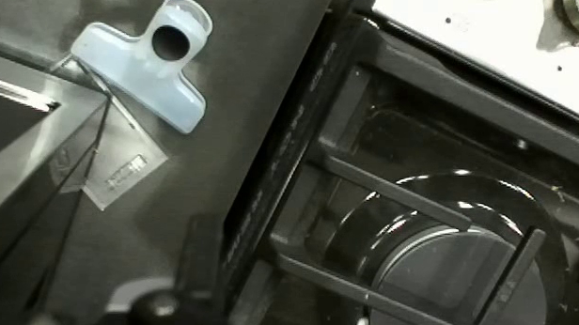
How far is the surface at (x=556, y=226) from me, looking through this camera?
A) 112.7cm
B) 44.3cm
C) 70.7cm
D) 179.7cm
B
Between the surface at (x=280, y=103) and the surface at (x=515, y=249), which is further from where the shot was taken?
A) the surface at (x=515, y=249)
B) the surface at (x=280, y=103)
B
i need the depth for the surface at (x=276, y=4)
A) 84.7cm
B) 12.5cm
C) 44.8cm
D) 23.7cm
C
